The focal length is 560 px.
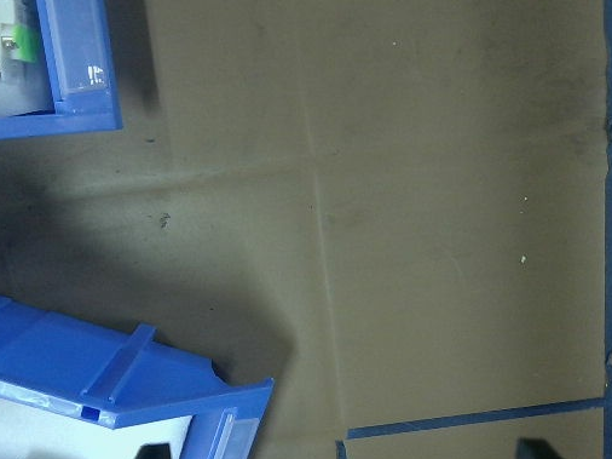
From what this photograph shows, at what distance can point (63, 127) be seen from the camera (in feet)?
1.101

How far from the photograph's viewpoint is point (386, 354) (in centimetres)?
46.7

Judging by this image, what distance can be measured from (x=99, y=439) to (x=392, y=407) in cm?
24.8

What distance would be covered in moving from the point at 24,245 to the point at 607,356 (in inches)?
19.31

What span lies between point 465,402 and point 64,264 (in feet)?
1.159

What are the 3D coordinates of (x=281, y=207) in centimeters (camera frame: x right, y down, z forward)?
(-2.0, -1.7, 44.1)

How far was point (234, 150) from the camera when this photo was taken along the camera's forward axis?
431 millimetres

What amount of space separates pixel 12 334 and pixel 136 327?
96 millimetres

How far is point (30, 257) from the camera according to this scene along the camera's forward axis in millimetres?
443

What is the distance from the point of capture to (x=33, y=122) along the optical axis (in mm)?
331

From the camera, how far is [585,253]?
0.455m

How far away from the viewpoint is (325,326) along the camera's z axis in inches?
18.15

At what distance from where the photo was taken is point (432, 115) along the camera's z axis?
0.431 metres

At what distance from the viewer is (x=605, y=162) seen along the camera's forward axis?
1.449 feet

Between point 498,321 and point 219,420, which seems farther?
point 498,321

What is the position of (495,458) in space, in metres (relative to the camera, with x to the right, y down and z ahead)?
(0.168, 0.203, 0.490)

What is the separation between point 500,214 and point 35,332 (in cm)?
36.4

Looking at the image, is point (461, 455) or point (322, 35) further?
point (461, 455)

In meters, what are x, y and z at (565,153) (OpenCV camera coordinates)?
(0.202, -0.059, 0.439)

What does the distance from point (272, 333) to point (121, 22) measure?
264 mm
